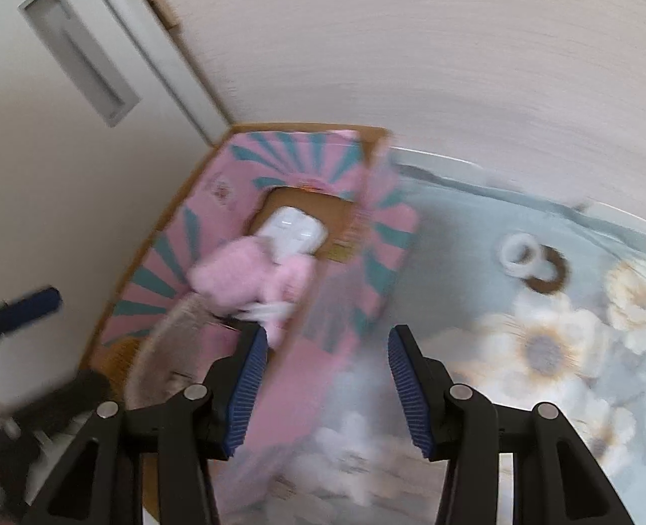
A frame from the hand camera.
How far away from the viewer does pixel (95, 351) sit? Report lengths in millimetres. About 194 millimetres.
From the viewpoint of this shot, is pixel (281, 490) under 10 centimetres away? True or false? false
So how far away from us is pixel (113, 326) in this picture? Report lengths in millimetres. 208 millimetres from the camera.
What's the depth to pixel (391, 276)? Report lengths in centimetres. It's 26 centimetres away.
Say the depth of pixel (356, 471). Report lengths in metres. Roughly 0.19 metres.
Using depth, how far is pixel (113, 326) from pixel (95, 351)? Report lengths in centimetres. They're about 3 centimetres apart.
